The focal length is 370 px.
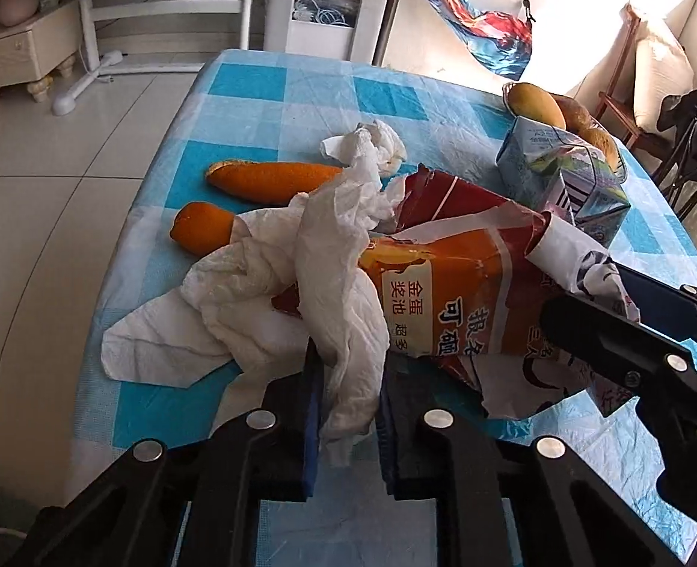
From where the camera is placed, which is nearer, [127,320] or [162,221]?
[127,320]

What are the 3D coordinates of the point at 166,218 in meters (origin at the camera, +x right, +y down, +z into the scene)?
(-0.087, -0.030, 0.160)

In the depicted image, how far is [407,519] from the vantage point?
0.365 ft

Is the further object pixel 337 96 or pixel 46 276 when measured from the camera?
pixel 46 276

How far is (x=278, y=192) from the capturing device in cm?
17.1

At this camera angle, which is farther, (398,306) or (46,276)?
(46,276)

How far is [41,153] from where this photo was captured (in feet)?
2.355

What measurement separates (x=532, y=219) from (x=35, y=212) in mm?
949

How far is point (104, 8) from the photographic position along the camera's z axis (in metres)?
0.764

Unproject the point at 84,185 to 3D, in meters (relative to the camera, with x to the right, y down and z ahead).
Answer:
(-0.629, -0.222, 0.696)

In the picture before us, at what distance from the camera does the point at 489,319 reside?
0.121 m

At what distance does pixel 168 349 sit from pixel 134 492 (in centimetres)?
7.6

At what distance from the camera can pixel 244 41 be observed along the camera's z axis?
945mm

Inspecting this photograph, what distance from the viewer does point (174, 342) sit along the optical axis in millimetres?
125

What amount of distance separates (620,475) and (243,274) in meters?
0.203

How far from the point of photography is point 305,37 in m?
0.950

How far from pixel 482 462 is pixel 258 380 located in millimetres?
81

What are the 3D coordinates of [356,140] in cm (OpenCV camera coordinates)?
(0.5, -7.9, 19.6)

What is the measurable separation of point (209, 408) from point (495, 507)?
0.328ft

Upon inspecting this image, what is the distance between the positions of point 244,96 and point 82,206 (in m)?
0.678

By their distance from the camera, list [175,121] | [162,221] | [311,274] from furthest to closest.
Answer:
[175,121], [162,221], [311,274]

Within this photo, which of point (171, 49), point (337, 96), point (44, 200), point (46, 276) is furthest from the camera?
point (171, 49)

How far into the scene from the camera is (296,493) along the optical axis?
6.6 centimetres
